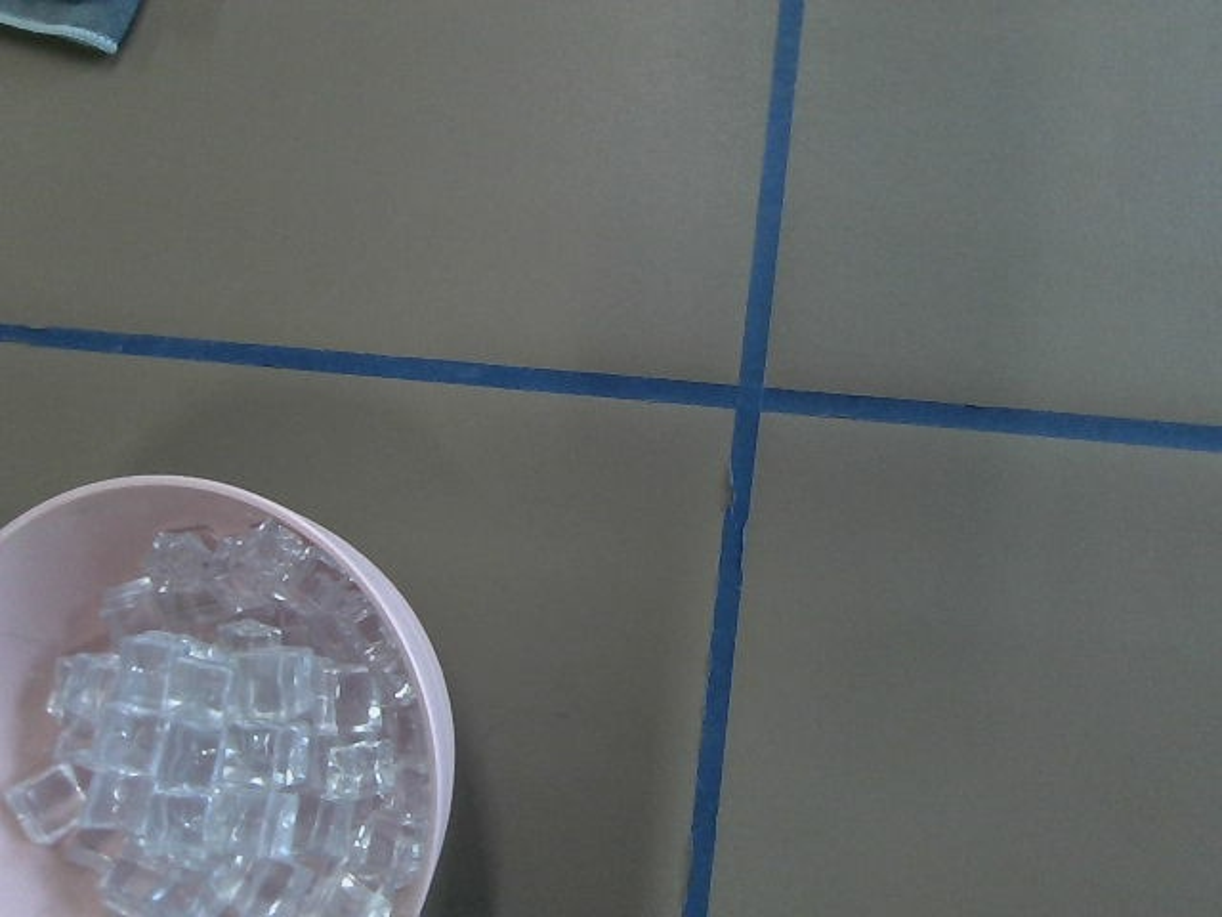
If the pink bowl near [83, 543] were pushed a little toward the left edge of the frame, would it get farther from the centre?
A. no
B. yes
B

If the hand sits mid-frame, which side of it, left or right, has more room to spare because of the ice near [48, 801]?
A. right
B. left
A

To slide the ice toward the centre of the photo, which side of it should you push on, right or left?
A. left
B. right
A

